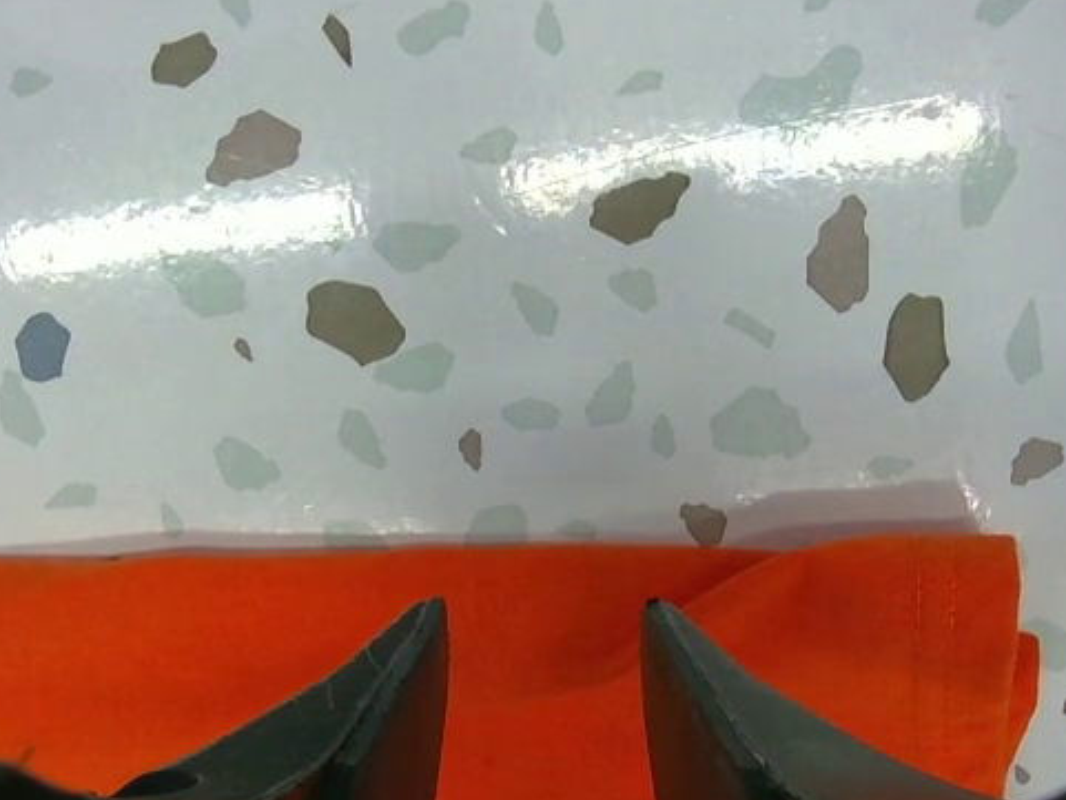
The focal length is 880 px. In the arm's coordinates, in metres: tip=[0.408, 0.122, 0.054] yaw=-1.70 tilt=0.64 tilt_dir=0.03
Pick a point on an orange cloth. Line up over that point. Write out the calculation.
Orange cloth: pixel (91, 672)
Going straight down, the gripper lands at: (564, 557)
Gap right in the picture ≈ -0.108 m
Gap up in the picture ≈ -0.029 m
Picture right, in the arm's axes = (cos(yaw), sin(yaw)) = (cos(-1.70), sin(-1.70)) = (-0.129, -0.992)
Picture up, in the arm's axes = (-sin(yaw), cos(yaw)) = (0.992, -0.129)
Move = gap right · picture right + gap up · picture up = -0.108 · (-0.129, -0.992) + (-0.029) · (0.992, -0.129) = (-0.015, 0.111) m
New position = tip + move = (0.408, 0.122) + (-0.015, 0.111) = (0.393, 0.233) m
Distance to move = √((-0.015)² + 0.111²) = 0.112 m
Lined up already (within 0.02 m)? 0.112 ≥ 0.02, so no
